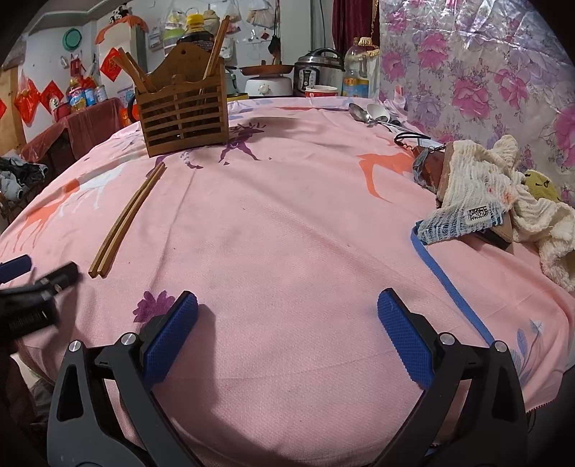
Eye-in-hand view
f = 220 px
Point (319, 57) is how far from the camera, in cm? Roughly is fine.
The camera is 77 cm from point (319, 57).
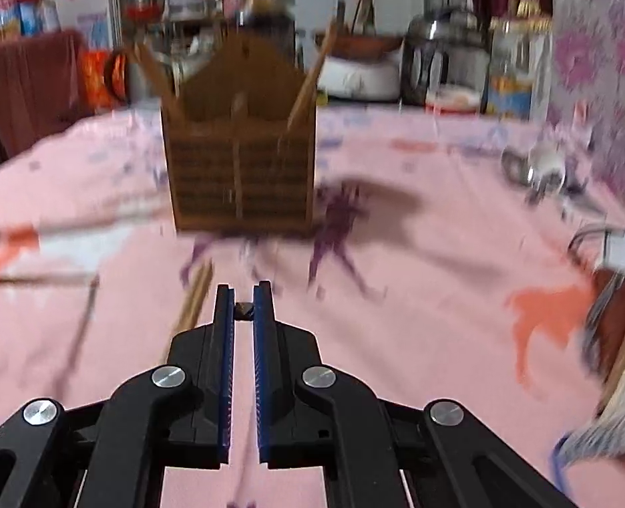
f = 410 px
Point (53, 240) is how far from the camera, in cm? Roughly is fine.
The camera is 38 cm from point (53, 240).
